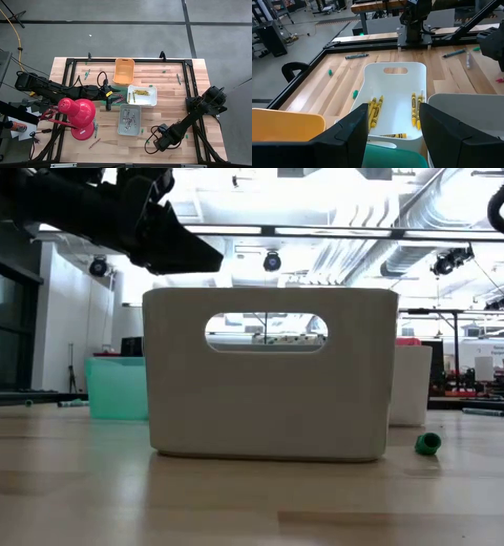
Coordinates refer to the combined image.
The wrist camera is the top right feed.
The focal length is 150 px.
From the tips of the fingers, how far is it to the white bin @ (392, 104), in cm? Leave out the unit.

25.5

